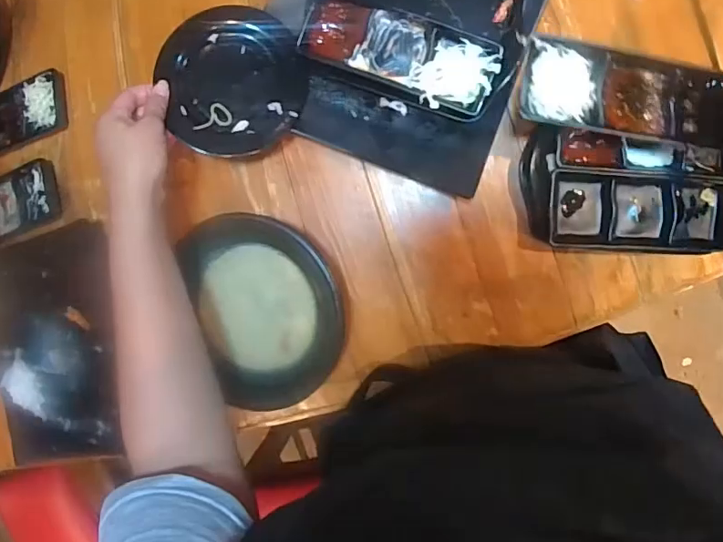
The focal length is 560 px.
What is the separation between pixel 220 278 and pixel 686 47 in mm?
504

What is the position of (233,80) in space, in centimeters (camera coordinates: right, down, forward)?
(-12.2, -16.2, 47.4)

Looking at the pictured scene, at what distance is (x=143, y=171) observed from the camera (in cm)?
38.6

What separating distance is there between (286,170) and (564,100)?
0.273 meters

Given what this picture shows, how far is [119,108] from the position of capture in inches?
16.27

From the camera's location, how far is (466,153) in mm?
467

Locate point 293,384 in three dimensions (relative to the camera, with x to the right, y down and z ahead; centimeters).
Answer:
(-6.5, 10.2, 49.6)

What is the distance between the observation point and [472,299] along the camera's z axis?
52.9 centimetres

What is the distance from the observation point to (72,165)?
563 millimetres

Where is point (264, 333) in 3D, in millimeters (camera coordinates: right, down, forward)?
(-87, 56, 489)

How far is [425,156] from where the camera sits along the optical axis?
473 millimetres

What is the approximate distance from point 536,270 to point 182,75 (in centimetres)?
37.7

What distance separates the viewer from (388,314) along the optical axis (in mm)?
537

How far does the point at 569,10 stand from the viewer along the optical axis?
18.85 inches

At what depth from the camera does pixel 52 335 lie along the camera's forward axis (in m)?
0.556

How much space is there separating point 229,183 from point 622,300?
405 millimetres
